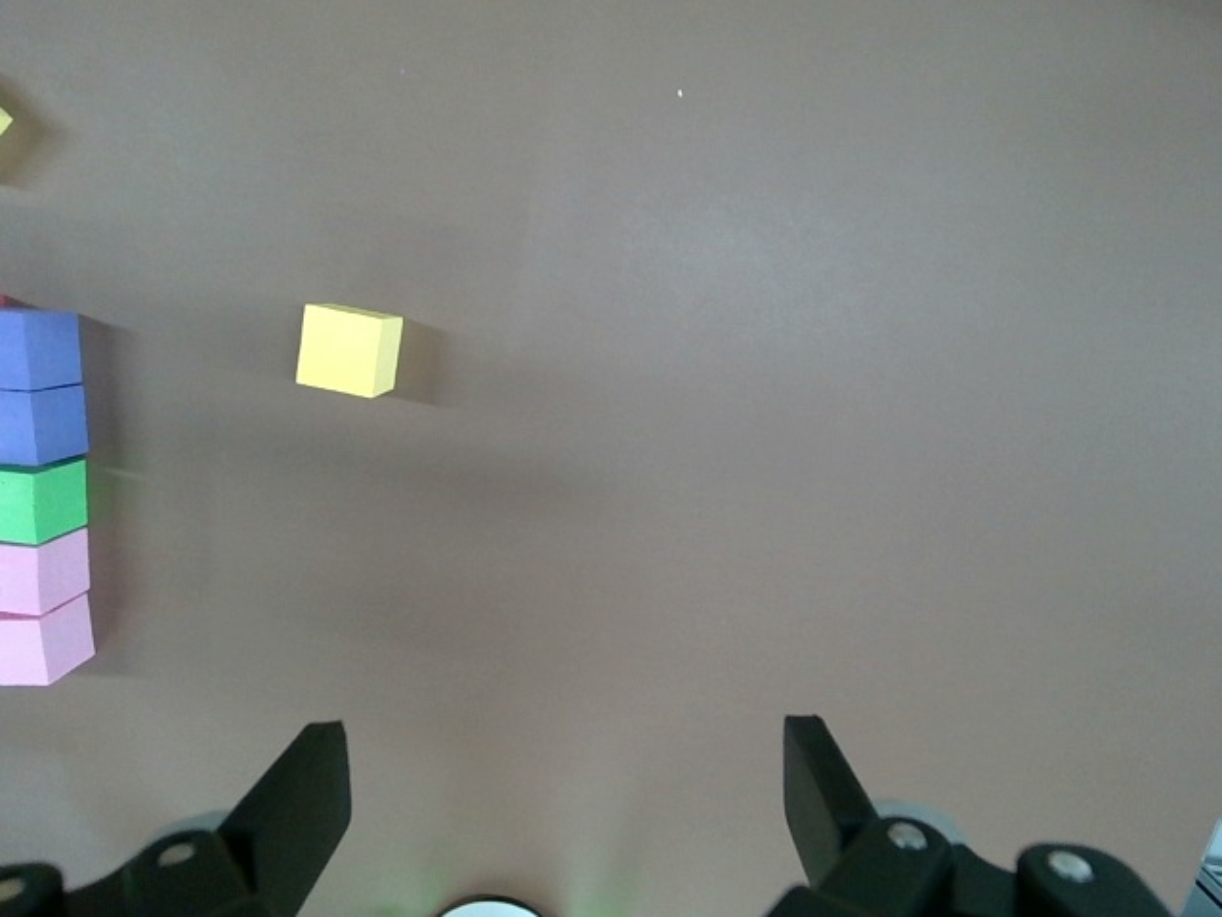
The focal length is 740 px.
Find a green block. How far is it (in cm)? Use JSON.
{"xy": [44, 505], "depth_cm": 60.6}
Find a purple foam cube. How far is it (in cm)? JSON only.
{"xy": [41, 342], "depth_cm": 58.3}
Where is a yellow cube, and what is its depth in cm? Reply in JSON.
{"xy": [350, 344], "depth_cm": 56.7}
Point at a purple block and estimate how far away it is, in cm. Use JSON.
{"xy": [48, 574], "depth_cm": 61.8}
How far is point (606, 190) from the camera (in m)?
0.601
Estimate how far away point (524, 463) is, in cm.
64.8
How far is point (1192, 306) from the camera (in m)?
0.620
